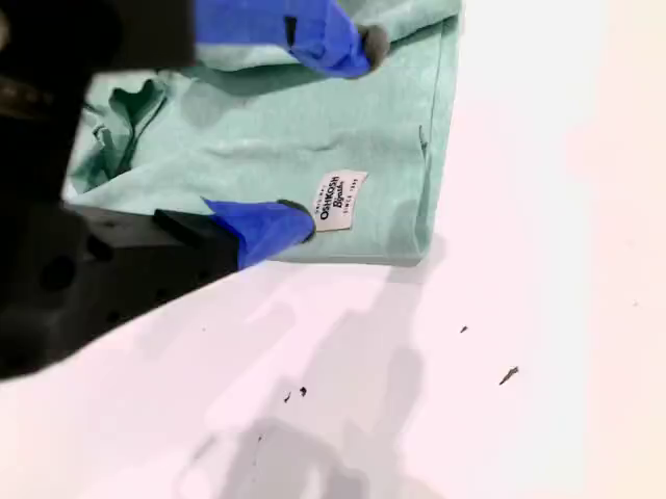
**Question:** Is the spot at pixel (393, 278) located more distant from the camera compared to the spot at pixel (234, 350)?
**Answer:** no

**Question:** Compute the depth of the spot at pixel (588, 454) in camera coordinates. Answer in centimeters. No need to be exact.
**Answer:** 12 cm

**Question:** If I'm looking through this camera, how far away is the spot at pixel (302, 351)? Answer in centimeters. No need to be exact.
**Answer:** 17 cm

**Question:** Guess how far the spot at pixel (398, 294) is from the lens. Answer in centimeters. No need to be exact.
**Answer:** 16 cm

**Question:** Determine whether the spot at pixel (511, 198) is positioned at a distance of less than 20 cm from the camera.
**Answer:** yes

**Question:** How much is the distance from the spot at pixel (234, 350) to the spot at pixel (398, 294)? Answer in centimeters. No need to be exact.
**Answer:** 8 cm

